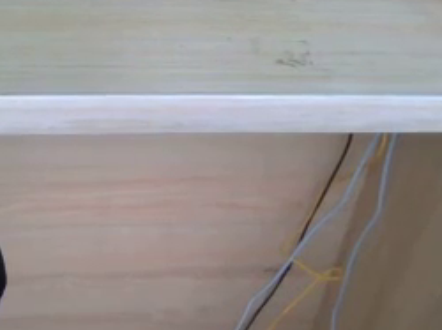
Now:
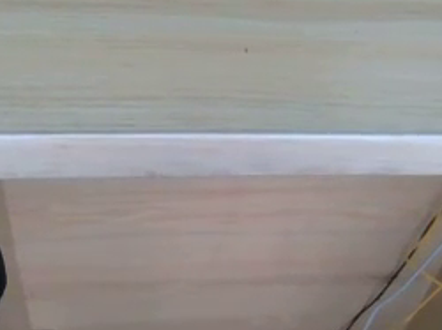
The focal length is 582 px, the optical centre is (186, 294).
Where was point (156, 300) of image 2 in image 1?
[46, 293]
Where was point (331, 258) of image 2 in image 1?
[218, 250]
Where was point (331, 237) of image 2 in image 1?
[213, 229]
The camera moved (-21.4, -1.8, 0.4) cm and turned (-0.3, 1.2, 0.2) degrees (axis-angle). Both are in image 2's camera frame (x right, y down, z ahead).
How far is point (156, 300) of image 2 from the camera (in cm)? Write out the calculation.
In image 1: (46, 293)
Lens distortion: small
With the camera's turn undone = (46, 293) rotated by (0.3, -1.2, -0.2) degrees = (33, 290)
Parallax in x = 33 - 156 = -123 px
Pixels from centre = 33 - 186 = -153 px
Depth = (focal length * move right - pixels from centre * move ahead) / parallax = (582 * (-21.4) - (-153) * 0.4) / (-123) = (-12454.8 - (-61.2)) / (-123) = -12393.6 / (-123) = 100.8 cm
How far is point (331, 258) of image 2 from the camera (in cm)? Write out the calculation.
In image 1: (218, 250)
Lens distortion: small
With the camera's turn undone = (218, 250) rotated by (0.3, -1.2, -0.2) degrees = (206, 247)
Parallax in x = 206 - 331 = -125 px
Pixels from centre = 206 - 186 = 20 px
Depth = (focal length * move right - pixels from centre * move ahead) / parallax = (582 * (-21.4) - 20 * 0.4) / (-125) = (-12454.8 - 8) / (-125) = -12462.8 / (-125) = 99.7 cm
